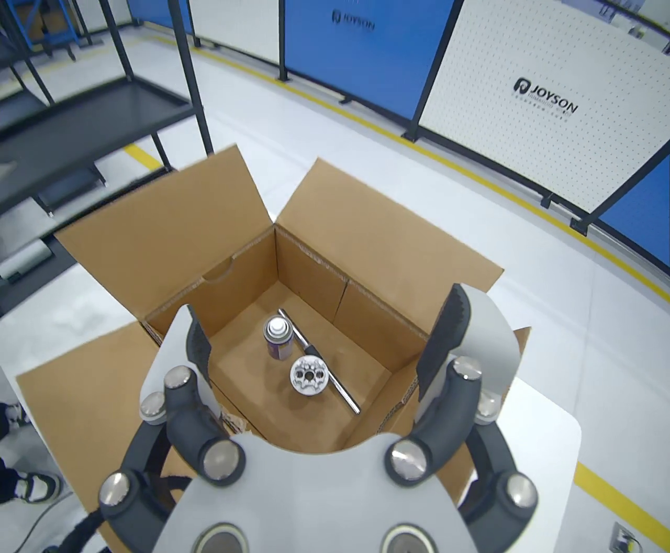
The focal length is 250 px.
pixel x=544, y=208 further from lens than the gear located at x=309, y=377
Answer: Yes
